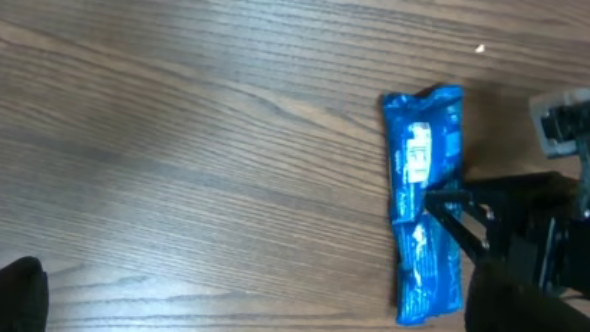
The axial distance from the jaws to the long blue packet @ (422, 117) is 9.8 in.
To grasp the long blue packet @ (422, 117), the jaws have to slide right.
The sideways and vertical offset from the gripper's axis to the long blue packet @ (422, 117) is 5.2 in right and 3.2 in down.
